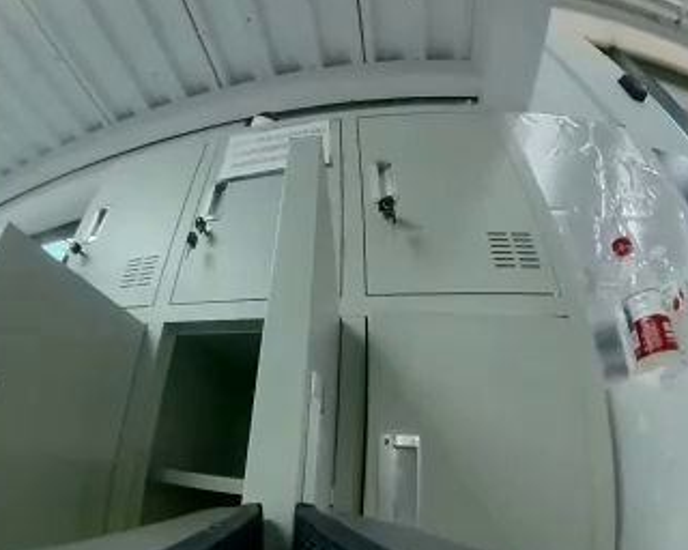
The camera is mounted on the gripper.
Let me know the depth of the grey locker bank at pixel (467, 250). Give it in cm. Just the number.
45.9
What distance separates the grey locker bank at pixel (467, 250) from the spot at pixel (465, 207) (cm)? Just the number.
8.4
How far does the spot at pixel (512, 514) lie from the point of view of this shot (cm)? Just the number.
27.0
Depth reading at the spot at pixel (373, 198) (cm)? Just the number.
52.8
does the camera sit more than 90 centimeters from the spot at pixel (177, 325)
no
